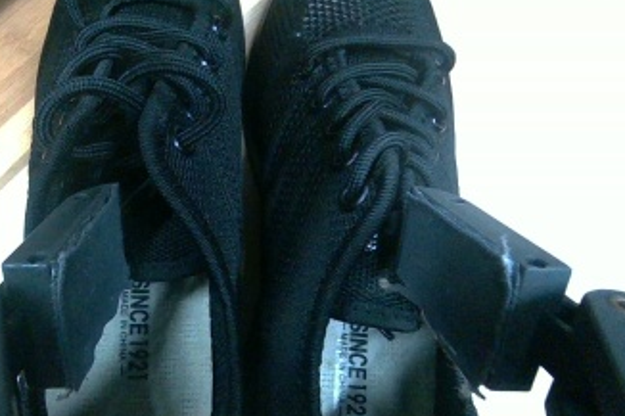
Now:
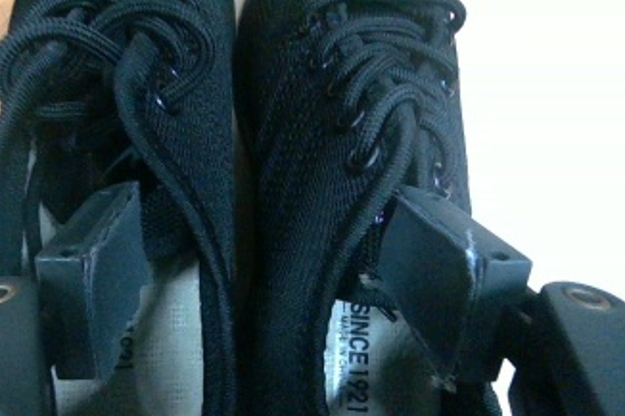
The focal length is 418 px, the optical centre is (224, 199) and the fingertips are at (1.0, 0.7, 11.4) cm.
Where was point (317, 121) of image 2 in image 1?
[316, 158]
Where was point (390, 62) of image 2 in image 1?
[383, 106]
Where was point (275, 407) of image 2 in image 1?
out of view
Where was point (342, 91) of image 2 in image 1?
[339, 131]
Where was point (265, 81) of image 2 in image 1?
[272, 116]
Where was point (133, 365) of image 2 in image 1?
[147, 375]
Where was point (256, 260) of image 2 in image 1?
[262, 283]
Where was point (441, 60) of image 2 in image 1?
[431, 101]
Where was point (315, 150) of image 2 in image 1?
[314, 184]
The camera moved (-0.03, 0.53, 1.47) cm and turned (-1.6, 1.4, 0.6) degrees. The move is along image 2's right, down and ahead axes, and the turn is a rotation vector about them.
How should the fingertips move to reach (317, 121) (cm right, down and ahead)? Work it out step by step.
Same point in image 1: (316, 158)
Lens distortion: small
Corrected for the turn = (316, 158) rotated by (1.6, -1.4, -0.6) degrees = (305, 146)
Shift in y = 146 − 121 = 25 px
Pixels from centre = 146 − 199 = -53 px
Depth = (focal length × move down − pixels from centre × move ahead) / shift = (418 × 0.53 − (-53) × 1.47) / 25 = (221.54 − (-77.91)) / 25 = 299.45 / 25 = 12.0 cm
Right of the camera = (x − centre x) × depth / focal length = (317 − 224) × 12.0 / 418 = 2.7 cm
Down from the camera = (y − centre y) × depth / focal length = (121 − 199) × 12.0 / 418 = -2.2 cm
From the fingertips = (right, down, depth) − fingertips = (2.7, -2.2, 12.0) − (1.0, 0.7, 11.4) = (1.7, -2.9, 0.6) cm
Between the fingers? no
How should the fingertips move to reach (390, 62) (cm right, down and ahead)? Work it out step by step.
Same point in image 1: (383, 106)
Lens distortion: small
Corrected for the turn = (383, 106) rotated by (1.6, -1.4, -0.6) degrees = (371, 93)
Shift in y = 93 − 62 = 31 px
Pixels from centre = 93 − 199 = -106 px
Depth = (focal length × move down − pixels from centre × move ahead) / shift = (418 × 0.53 − (-106) × 1.47) / 31 = (221.54 − (-155.82)) / 31 = 377.36 / 31 = 12.2 cm
Right of the camera = (x − centre x) × depth / focal length = (390 − 224) × 12.2 / 418 = 4.8 cm
Down from the camera = (y − centre y) × depth / focal length = (62 − 199) × 12.2 / 418 = -4.0 cm
From the fingertips = (right, down, depth) − fingertips = (4.8, -4.0, 12.2) − (1.0, 0.7, 11.4) = (3.8, -4.7, 0.8) cm
Between the fingers? no
